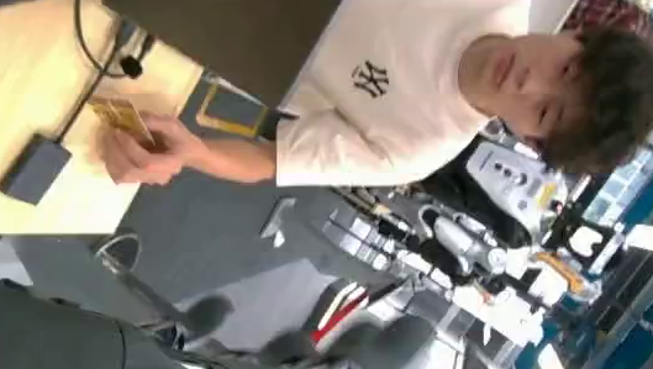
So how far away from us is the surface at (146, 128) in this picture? Around 60.5cm.
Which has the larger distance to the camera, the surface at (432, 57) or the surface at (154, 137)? The surface at (432, 57).
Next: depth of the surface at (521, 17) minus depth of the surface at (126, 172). Around 21.9cm.
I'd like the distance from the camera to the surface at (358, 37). Around 86.2cm.
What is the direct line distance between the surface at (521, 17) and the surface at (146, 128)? Around 57.4cm.
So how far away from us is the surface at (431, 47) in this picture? Around 83.8cm.
